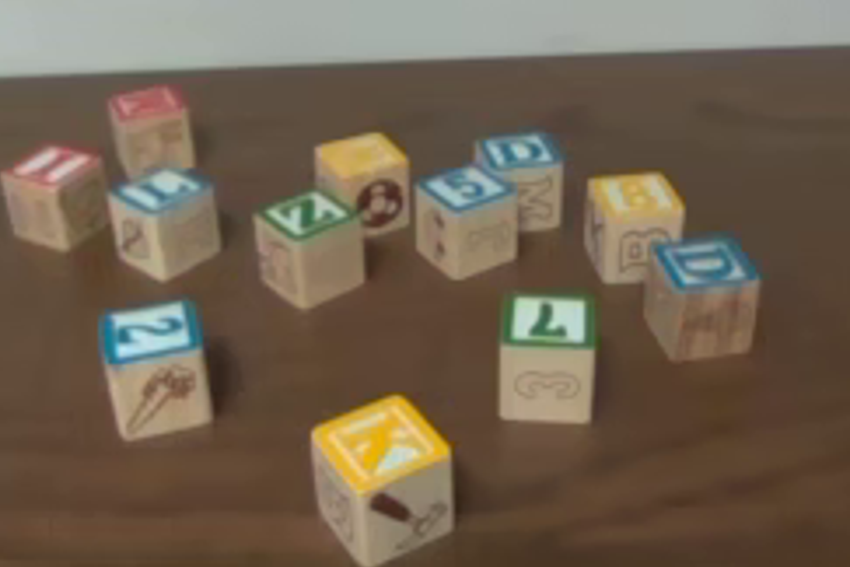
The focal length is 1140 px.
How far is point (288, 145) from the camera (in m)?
0.54
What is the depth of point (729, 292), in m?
0.38
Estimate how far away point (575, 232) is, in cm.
45.8
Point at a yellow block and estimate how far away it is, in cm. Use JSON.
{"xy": [386, 477], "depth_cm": 30.1}
